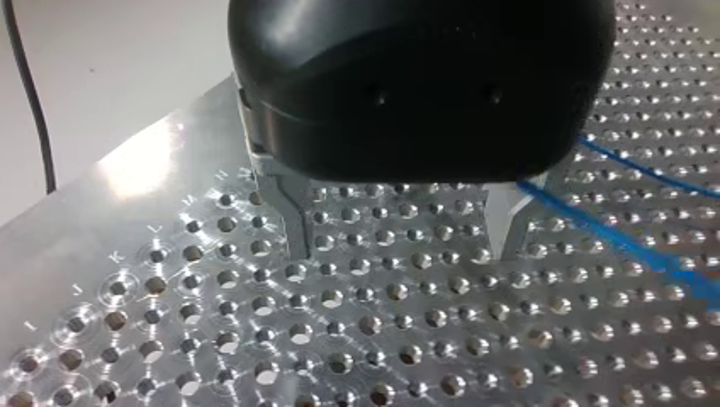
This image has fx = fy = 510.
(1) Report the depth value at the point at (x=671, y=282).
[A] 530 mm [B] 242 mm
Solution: B
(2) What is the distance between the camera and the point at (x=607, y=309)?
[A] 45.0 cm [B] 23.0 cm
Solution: B
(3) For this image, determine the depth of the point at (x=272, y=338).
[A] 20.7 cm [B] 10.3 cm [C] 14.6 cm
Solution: A
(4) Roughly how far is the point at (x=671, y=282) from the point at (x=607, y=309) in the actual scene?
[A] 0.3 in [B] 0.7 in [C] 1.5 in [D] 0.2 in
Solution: C
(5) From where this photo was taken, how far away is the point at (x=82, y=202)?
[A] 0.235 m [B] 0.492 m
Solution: A
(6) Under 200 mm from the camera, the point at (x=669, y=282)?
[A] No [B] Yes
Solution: A
